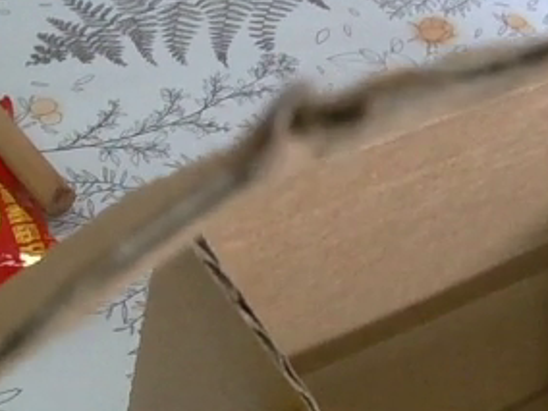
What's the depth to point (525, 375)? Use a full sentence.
The camera is separated from point (525, 375) by 0.218 m.
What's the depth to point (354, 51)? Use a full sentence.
The camera is separated from point (354, 51) by 0.343 m.
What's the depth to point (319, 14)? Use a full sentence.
The camera is separated from point (319, 14) by 0.359 m.
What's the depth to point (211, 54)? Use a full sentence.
The camera is separated from point (211, 54) by 0.332 m.
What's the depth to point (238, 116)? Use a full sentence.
The camera is separated from point (238, 116) by 0.308 m.
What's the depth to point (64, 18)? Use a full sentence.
The camera is separated from point (64, 18) by 0.341 m.
